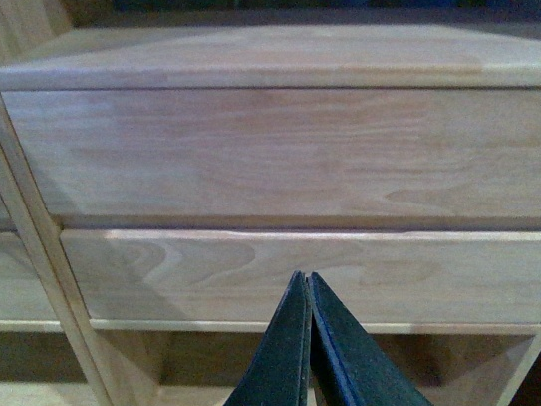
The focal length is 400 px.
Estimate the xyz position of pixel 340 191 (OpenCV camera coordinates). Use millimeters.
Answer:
(67, -12, 384)

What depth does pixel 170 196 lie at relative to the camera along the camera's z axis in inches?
15.53

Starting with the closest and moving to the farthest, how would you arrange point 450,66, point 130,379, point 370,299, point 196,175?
point 450,66 < point 196,175 < point 370,299 < point 130,379

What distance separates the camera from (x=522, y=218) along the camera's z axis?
40.5 cm

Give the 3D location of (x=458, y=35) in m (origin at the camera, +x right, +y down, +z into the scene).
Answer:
(0.197, -0.175, 0.409)

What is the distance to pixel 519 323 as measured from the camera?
49.0cm

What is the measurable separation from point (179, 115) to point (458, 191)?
270 millimetres

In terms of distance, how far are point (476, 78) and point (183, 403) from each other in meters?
0.796

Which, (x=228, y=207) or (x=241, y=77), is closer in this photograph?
(x=241, y=77)

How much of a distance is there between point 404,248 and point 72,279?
386 millimetres

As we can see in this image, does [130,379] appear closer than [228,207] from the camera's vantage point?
No

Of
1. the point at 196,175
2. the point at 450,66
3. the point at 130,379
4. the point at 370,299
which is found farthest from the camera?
the point at 130,379

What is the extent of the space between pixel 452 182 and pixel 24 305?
525 millimetres

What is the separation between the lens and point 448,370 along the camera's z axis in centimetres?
80.0

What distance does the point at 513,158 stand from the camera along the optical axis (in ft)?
1.172

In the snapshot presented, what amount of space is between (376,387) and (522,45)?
0.418 m

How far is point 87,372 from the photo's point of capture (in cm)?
57.6

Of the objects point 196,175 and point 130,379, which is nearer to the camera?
point 196,175

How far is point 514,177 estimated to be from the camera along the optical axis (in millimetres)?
369

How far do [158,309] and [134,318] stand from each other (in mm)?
41

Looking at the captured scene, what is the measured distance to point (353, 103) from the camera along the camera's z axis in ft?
1.088

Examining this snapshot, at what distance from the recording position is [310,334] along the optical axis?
84 mm

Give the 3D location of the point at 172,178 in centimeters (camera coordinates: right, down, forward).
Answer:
(-9.4, -2.4, 38.2)
